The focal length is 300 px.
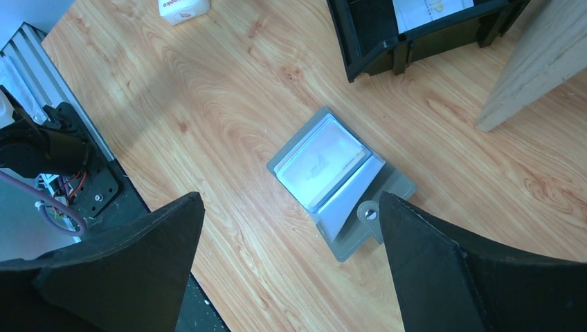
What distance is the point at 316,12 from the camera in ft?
1.245

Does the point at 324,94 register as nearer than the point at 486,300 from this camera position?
No

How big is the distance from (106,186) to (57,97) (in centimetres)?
20.5

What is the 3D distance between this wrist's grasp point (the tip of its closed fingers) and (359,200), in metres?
0.164

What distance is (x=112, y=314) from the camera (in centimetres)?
7.5

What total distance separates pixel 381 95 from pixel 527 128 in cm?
14.8

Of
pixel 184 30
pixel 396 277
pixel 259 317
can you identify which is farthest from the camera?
pixel 184 30

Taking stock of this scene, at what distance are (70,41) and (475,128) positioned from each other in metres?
0.635

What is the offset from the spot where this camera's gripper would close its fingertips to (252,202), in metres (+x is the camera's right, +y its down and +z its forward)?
(-0.042, 0.030, 0.225)

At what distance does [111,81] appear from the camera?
0.472 metres

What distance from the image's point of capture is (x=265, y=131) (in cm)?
38.1

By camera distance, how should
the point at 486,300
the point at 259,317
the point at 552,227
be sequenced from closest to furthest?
the point at 486,300, the point at 552,227, the point at 259,317

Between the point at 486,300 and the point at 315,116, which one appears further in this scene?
the point at 315,116

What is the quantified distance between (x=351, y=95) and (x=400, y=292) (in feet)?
0.891

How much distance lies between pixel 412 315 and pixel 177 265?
0.090 metres

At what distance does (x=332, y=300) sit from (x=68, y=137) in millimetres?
425

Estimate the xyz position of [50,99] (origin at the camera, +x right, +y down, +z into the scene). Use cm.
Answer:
(-41.2, -11.1, 50.5)

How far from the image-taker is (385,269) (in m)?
0.319

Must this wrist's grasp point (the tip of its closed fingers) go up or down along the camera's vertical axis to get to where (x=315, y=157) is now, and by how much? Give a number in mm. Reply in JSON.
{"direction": "up", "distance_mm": 26}

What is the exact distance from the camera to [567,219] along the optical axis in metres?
0.277

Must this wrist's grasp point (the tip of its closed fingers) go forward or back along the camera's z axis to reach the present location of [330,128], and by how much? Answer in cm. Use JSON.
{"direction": "forward", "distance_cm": 19.2}

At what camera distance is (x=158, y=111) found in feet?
1.429

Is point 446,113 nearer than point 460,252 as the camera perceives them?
No

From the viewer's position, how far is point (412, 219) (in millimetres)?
105

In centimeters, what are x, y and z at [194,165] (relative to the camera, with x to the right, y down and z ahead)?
(-13.2, 0.2, 40.7)

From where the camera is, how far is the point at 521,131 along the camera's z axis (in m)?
0.296

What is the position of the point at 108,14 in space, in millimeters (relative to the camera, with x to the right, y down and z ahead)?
(-305, -251, 492)
